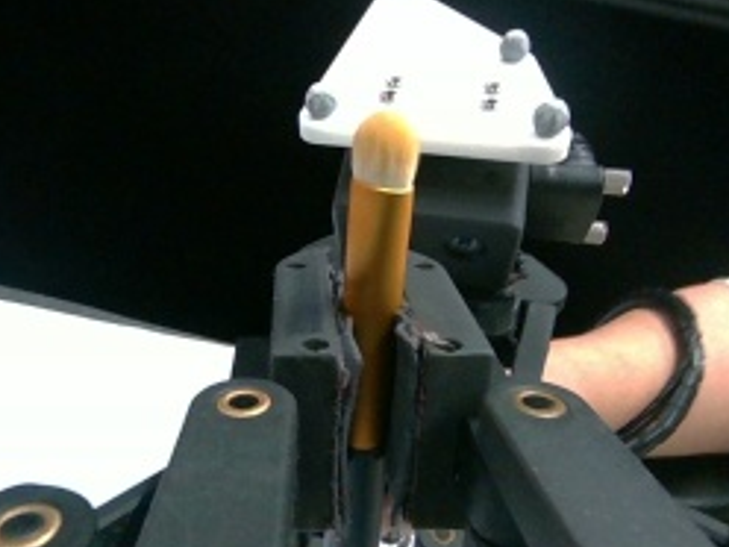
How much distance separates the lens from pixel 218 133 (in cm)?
120.6

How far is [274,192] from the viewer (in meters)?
1.25

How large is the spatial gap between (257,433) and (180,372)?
43.8 cm

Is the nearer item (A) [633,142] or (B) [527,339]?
(B) [527,339]

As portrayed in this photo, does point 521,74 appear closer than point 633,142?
Yes

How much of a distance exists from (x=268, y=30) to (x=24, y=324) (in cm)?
80.4

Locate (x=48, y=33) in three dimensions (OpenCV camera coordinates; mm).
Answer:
(-585, -445, 1127)

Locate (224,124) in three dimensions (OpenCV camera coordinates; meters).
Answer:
(-0.268, -0.283, 1.199)

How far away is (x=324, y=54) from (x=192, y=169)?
1.106ft

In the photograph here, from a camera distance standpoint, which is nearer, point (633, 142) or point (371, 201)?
point (371, 201)

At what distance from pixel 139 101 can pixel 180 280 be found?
37.7 centimetres

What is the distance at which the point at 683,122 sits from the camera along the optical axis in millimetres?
1147

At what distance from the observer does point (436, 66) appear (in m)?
0.16

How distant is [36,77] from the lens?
1159 millimetres

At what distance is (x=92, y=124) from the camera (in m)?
1.20

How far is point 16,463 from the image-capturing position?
363 mm

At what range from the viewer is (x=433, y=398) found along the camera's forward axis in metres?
0.08

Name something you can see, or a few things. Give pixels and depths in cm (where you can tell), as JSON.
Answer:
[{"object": "coiled black cable", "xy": [677, 372]}, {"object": "makeup brush", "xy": [377, 283], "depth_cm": 9.0}]
